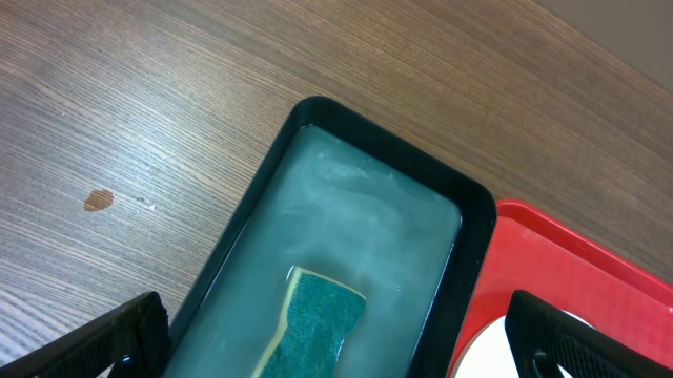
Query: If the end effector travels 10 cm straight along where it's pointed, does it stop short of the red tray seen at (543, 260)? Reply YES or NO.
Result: YES.
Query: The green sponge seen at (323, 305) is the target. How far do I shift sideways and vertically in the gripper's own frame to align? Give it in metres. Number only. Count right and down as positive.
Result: [-0.009, 0.109]
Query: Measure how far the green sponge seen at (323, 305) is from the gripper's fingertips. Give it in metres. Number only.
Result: 0.156
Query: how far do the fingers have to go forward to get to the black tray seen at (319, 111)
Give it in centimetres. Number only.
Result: 20.4
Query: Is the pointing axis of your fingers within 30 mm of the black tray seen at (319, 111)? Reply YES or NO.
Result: YES.
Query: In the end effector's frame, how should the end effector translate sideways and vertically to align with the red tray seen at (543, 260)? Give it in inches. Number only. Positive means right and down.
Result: [7.8, 5.2]
